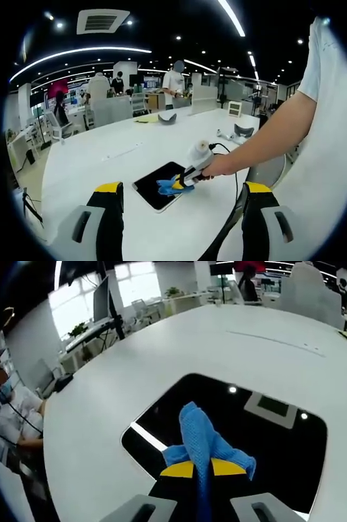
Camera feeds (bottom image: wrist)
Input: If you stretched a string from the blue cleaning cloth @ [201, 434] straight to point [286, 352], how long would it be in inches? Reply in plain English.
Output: Close to 11 inches.
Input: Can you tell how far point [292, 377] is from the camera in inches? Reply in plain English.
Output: Roughly 7 inches.
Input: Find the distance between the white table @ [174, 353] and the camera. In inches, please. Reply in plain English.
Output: About 13 inches.
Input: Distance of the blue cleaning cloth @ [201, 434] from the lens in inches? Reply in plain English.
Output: Maybe 5 inches.
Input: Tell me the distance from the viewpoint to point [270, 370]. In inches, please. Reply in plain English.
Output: Somewhere near 8 inches.
